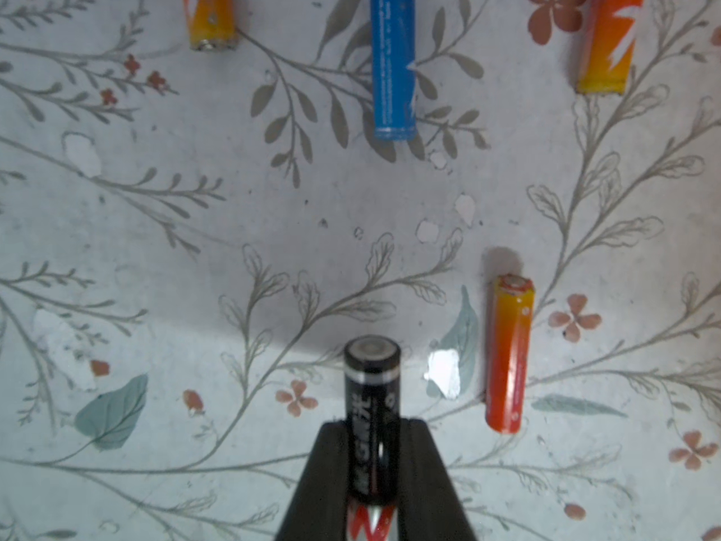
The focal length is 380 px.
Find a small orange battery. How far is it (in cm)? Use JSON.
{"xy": [515, 292], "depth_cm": 10.2}
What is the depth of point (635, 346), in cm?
11.5
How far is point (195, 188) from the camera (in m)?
0.104
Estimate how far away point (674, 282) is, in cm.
10.9
